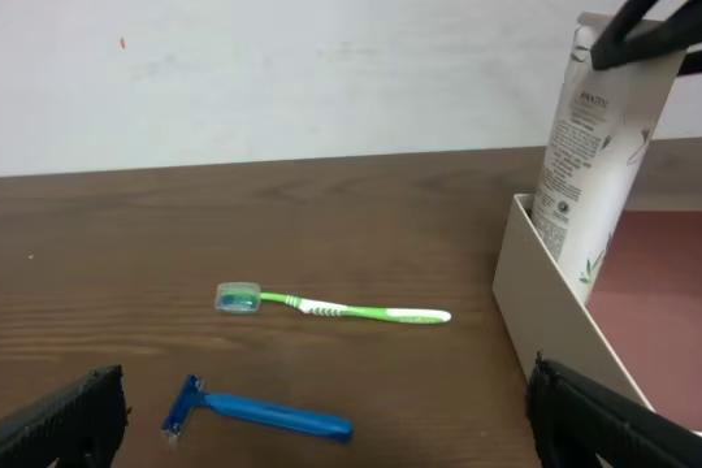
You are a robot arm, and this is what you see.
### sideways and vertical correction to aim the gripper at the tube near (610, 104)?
right by 15.2 cm, up by 3.8 cm

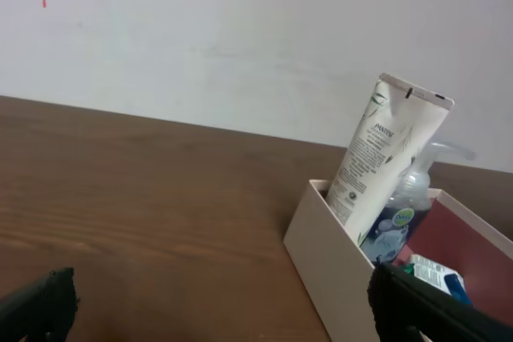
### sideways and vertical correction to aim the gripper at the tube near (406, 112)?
right by 15.2 cm, up by 0.7 cm

